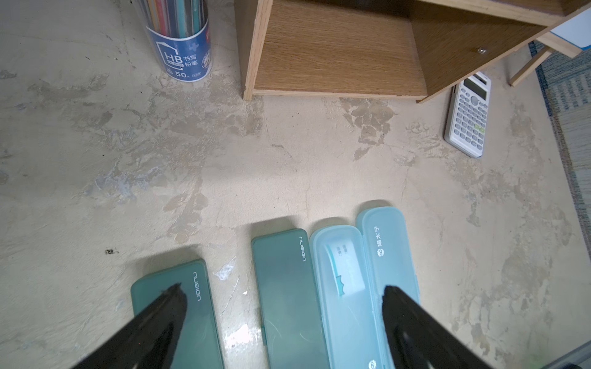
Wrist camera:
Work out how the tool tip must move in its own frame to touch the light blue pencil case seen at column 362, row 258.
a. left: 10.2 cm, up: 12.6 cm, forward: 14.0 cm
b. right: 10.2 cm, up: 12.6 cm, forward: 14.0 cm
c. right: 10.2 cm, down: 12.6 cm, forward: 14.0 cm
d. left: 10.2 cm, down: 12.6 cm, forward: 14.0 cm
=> c
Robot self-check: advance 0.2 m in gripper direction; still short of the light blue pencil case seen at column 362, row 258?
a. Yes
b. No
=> b
